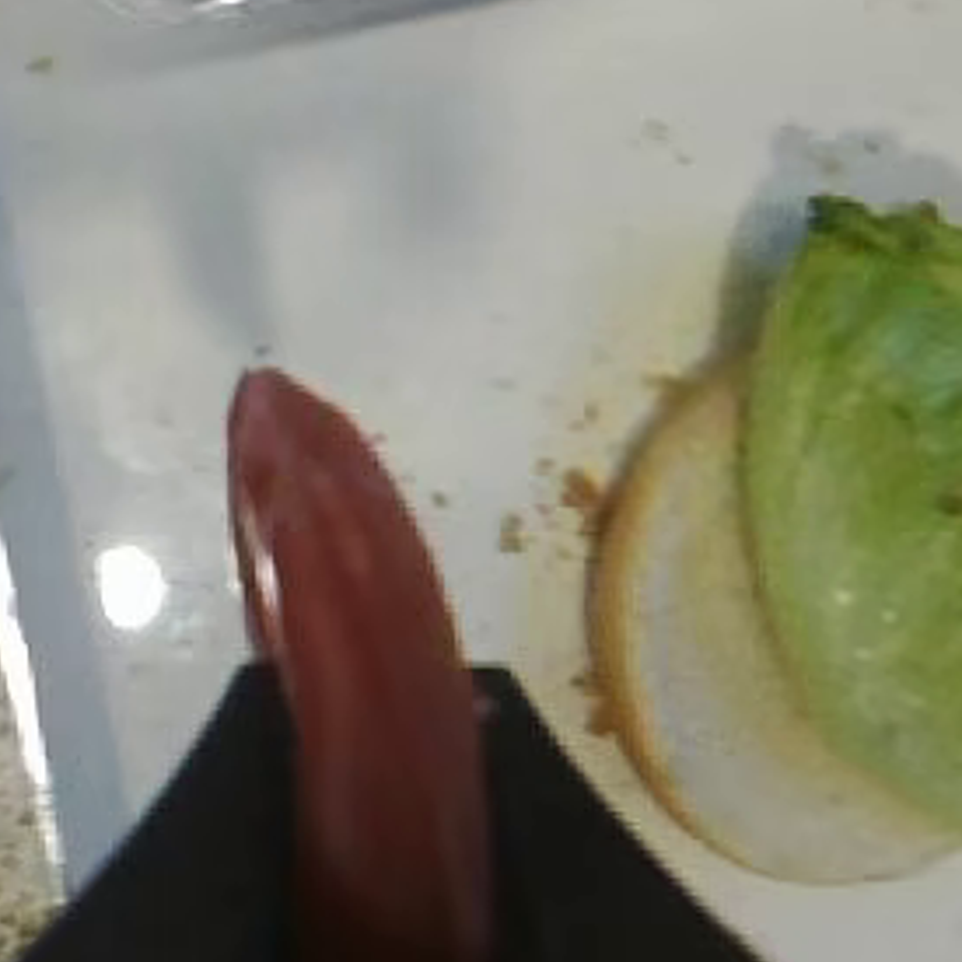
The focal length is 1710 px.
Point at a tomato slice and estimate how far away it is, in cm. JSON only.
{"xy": [355, 634], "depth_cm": 9.7}
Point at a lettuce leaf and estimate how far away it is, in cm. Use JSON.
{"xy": [925, 369], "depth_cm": 23.3}
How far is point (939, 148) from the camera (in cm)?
25.5
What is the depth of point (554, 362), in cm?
25.1
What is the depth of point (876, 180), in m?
0.254
